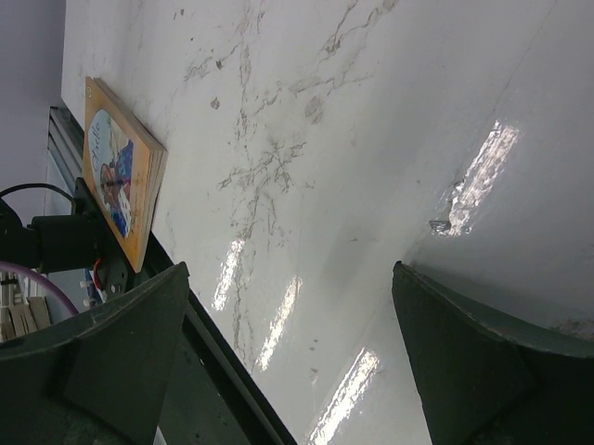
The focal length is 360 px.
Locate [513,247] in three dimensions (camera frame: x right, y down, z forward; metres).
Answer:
(0.074, 0.008, 0.121)

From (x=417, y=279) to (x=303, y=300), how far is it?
0.274ft

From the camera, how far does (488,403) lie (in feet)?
0.256

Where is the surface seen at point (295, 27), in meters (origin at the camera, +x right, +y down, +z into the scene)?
(0.000, -0.102, 0.186)

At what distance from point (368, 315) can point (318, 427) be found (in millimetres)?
76

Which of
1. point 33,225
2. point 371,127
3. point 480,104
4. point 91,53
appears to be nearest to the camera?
point 480,104

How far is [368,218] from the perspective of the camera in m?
0.162

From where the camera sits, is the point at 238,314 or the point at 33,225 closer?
the point at 238,314

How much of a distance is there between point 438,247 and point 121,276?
12.76 inches

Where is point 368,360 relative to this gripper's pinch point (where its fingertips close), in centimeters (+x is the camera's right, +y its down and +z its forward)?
(3.6, 4.3, 1.8)

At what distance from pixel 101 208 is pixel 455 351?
0.420 m

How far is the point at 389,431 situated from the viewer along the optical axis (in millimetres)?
161

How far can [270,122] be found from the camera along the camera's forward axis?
0.673ft

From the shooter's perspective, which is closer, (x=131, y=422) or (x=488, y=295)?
(x=131, y=422)

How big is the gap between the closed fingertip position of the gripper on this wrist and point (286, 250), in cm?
5.4

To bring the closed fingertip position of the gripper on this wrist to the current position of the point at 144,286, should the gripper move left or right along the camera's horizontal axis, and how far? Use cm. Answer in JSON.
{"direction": "left", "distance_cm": 4.8}

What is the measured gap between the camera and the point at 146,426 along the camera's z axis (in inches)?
4.24

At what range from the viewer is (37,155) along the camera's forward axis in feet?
2.041

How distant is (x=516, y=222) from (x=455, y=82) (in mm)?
55

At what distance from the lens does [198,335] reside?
0.945 ft

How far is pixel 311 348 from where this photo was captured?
7.61 inches

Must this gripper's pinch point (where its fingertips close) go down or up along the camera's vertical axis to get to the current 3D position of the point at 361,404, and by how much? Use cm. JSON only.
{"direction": "down", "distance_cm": 6.6}

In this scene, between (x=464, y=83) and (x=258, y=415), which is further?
(x=258, y=415)

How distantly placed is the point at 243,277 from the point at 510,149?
0.544 ft

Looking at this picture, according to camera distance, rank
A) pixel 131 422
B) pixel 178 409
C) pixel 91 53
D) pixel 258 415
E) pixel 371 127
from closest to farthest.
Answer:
1. pixel 131 422
2. pixel 371 127
3. pixel 258 415
4. pixel 178 409
5. pixel 91 53

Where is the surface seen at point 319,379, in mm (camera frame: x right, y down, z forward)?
(13, 83, 191)

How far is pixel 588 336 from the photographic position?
0.108m
